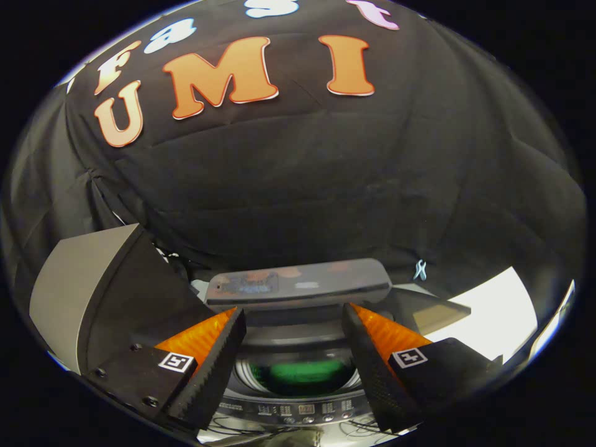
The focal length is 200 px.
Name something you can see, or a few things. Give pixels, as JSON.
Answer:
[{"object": "washing machine", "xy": [296, 406]}]

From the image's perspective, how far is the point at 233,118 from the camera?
59.4cm

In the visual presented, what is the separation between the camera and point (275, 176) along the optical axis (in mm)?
752

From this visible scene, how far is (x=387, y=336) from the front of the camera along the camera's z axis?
0.296ft

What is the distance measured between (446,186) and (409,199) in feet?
0.70

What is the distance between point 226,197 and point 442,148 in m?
0.94

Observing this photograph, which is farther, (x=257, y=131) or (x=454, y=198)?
(x=454, y=198)

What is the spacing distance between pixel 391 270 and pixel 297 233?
65.6 centimetres

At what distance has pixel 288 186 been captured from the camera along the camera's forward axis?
779mm

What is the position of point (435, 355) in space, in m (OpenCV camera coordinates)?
(0.063, 0.067, 0.056)

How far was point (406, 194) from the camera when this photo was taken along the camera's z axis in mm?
779

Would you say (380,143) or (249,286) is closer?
(249,286)

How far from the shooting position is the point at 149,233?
1012mm

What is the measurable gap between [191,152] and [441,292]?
5.027ft

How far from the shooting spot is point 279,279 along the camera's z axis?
1.278 feet

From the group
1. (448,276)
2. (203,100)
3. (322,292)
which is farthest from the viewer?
(448,276)

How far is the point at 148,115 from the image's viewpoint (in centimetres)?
52.3

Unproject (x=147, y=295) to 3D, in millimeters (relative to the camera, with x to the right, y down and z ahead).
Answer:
(-232, 124, 232)
